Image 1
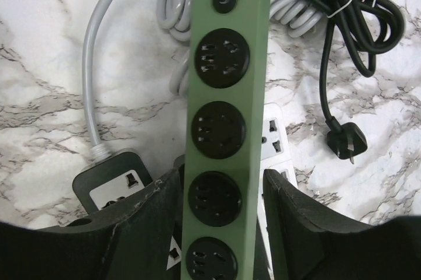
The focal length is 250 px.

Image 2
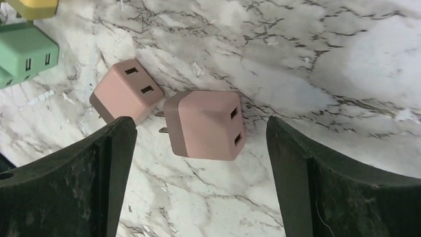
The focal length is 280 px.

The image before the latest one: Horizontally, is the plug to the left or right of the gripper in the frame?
right
